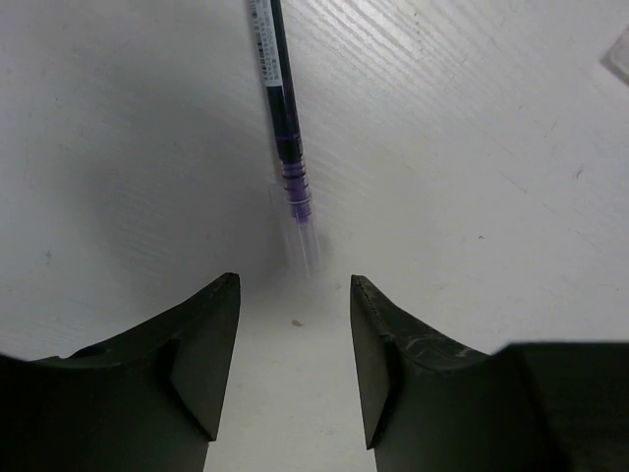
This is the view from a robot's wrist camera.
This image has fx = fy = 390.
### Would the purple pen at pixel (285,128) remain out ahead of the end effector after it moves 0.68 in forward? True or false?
True

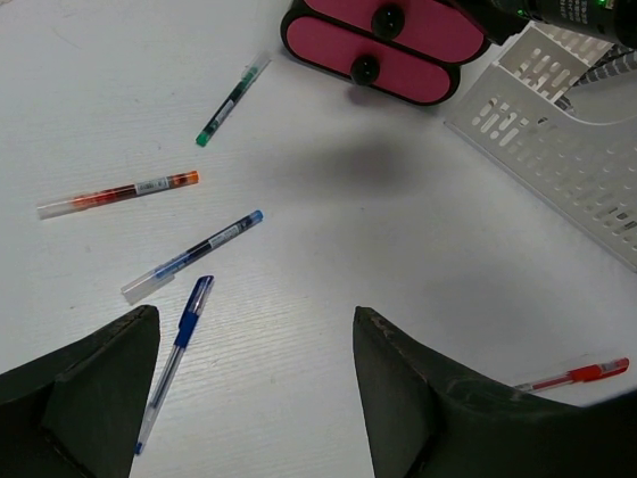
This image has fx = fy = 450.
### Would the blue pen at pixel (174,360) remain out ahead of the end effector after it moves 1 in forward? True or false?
True

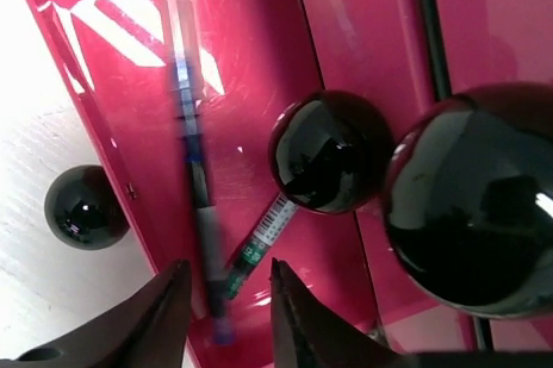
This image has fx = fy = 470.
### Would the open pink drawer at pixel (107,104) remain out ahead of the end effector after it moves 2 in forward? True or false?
True

